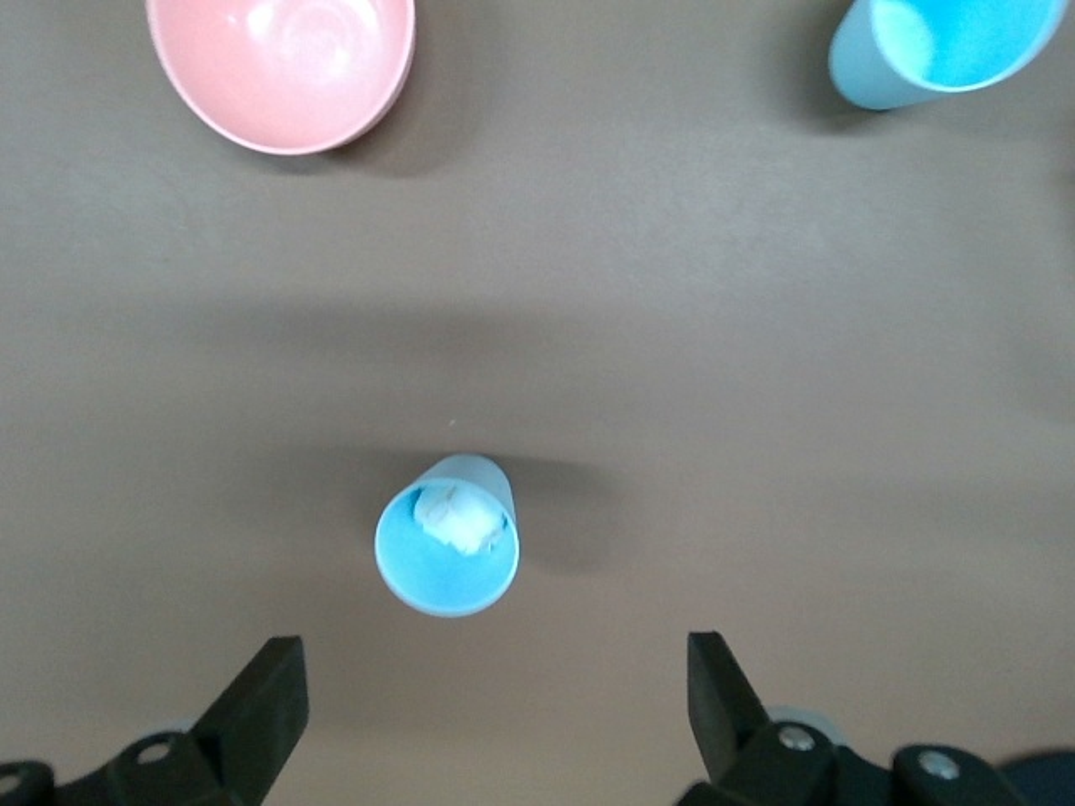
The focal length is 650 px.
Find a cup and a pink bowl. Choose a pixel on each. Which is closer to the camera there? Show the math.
Cup: pixel (953, 49), depth ≈ 32.5 cm
Pink bowl: pixel (289, 76), depth ≈ 36.5 cm
Compare the depths: 32.5 < 36.5
Closer: cup
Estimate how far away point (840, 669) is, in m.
0.425
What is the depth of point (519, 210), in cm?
37.7
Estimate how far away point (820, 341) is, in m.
0.380
